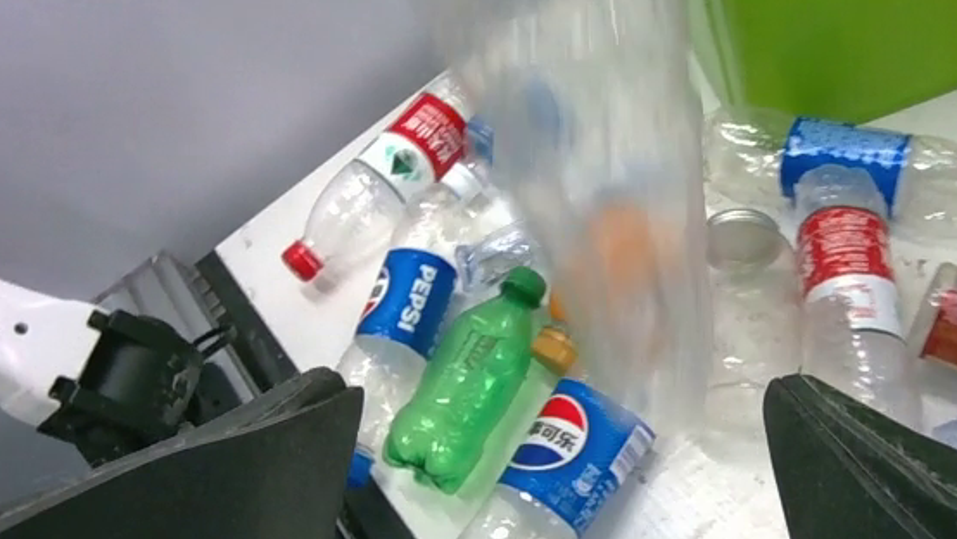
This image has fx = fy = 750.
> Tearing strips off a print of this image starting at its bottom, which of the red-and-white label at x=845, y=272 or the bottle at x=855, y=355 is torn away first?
the bottle
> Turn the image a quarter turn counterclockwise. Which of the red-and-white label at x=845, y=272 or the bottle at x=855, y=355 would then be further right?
the bottle
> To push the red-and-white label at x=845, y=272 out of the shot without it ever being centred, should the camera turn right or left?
left
